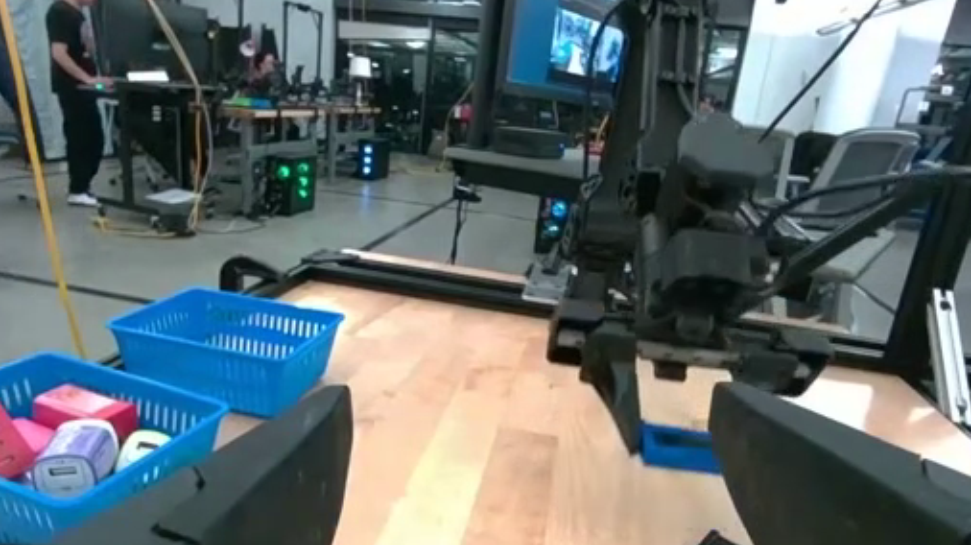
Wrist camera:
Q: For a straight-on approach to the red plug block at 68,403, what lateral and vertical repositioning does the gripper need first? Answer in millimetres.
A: Roughly 251 millimetres left and 130 millimetres down.
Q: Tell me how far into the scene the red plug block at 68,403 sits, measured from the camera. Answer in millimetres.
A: 367 millimetres, roughly.
